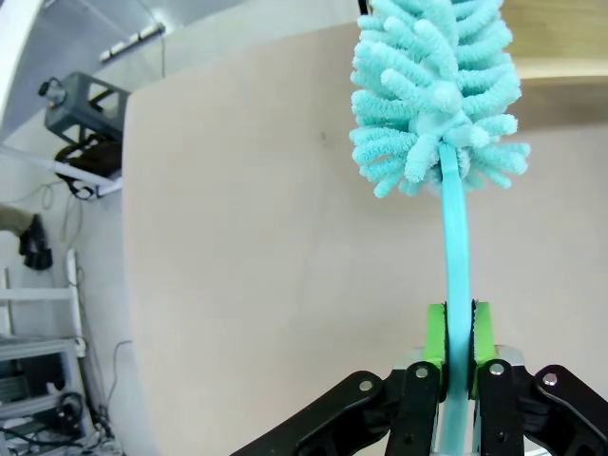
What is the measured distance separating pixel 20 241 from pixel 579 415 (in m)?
2.128

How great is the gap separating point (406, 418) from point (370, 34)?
0.513 feet

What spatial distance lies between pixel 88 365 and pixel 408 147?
174.0cm

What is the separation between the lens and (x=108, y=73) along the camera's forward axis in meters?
1.386

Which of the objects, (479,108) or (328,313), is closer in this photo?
(479,108)

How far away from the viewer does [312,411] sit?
0.306 ft

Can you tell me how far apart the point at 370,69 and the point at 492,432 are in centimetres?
14.2

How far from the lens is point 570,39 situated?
0.255 metres

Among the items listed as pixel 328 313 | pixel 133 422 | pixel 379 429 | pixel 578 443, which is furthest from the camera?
pixel 133 422

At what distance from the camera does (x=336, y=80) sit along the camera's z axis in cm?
37.1

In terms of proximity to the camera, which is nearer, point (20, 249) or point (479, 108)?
point (479, 108)

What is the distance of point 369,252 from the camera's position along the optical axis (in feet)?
1.196

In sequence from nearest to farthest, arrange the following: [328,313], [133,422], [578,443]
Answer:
[578,443] → [328,313] → [133,422]

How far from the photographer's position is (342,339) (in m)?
0.356

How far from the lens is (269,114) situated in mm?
373

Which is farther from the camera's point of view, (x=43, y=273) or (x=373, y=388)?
(x=43, y=273)

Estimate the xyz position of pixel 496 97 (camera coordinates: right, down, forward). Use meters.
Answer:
(0.080, -0.064, 0.124)

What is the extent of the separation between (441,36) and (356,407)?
14.3 cm

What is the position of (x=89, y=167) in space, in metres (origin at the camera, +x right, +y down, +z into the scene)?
(-0.955, -0.338, 1.245)

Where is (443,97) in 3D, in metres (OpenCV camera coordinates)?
(0.053, -0.060, 0.122)

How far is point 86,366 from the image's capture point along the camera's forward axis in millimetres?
1336

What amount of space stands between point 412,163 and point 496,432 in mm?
104

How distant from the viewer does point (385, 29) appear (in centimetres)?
13.4
